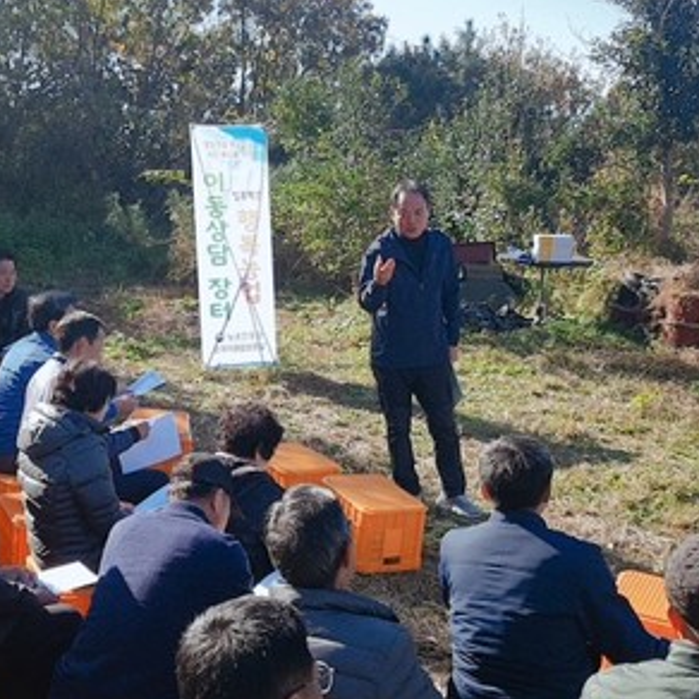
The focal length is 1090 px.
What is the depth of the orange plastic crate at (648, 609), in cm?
412.3
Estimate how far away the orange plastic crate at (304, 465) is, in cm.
550.8
